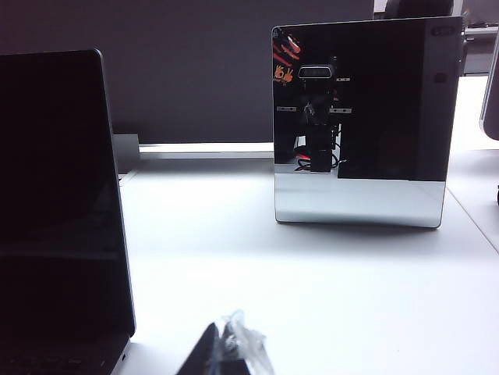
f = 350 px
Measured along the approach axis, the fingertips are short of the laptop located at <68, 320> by 12.1 cm.
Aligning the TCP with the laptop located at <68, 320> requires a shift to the left.
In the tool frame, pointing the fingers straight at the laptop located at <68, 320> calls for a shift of 14.2 cm left and 15.8 cm down.
